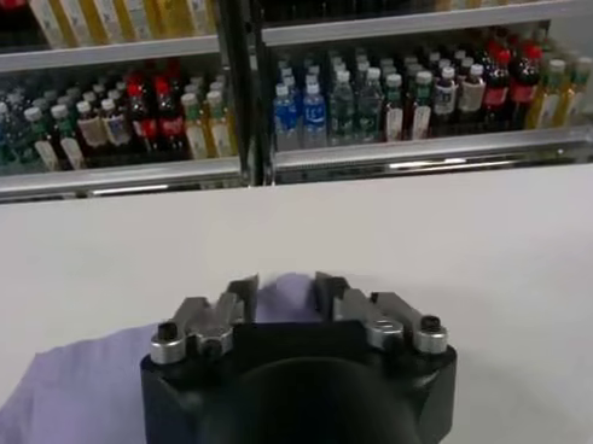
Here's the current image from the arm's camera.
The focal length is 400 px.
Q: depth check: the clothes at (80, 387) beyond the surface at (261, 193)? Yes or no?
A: no
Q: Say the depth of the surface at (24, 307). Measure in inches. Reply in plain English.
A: The distance between the lens and the surface at (24, 307) is 10 in.
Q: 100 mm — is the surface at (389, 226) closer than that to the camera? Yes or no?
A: no
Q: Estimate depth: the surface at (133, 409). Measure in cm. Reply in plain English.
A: The z-distance from the camera to the surface at (133, 409) is 19 cm.
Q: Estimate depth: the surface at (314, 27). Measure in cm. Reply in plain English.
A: Seen from the camera, the surface at (314, 27) lies at a depth of 96 cm.
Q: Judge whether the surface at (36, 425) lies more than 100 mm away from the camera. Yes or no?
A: yes
